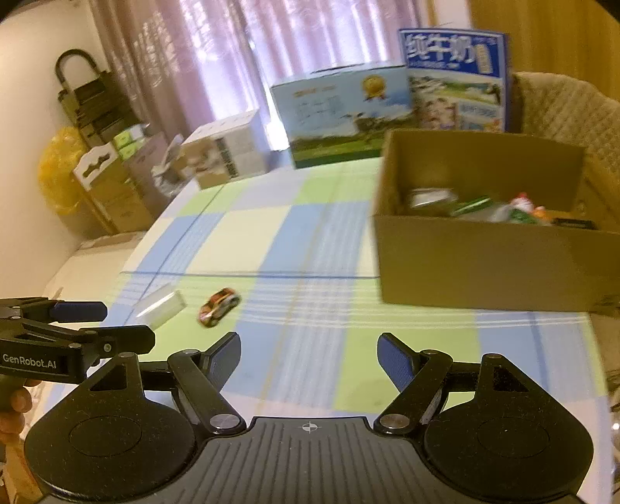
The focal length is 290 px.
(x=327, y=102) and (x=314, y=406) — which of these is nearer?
(x=314, y=406)

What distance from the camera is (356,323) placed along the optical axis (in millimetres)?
325

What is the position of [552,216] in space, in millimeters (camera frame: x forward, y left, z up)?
(349, -401, 86)

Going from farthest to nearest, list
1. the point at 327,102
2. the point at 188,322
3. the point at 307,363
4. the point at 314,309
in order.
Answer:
the point at 327,102 > the point at 188,322 > the point at 314,309 > the point at 307,363

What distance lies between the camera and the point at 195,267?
47.1 cm

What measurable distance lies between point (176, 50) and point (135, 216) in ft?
3.290

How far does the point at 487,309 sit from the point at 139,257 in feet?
2.054

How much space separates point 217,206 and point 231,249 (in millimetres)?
174

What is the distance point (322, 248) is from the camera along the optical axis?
1.408ft

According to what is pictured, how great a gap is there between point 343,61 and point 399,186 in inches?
46.32

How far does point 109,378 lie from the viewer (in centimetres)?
6.7

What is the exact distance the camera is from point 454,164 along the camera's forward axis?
377 millimetres

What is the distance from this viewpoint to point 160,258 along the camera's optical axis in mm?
522

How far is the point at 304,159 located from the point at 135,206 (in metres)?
0.946

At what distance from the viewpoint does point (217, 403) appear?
0.064 metres

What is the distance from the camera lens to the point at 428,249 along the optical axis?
0.251 metres

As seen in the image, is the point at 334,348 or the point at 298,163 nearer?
the point at 334,348

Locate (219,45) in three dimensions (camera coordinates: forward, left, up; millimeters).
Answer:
(1160, 478, 1191)

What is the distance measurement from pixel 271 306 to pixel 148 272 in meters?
0.292

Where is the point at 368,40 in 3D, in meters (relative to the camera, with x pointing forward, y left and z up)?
(1.054, -0.281, 1.084)

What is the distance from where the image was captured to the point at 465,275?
260mm

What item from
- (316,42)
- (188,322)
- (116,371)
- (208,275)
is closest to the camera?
(116,371)
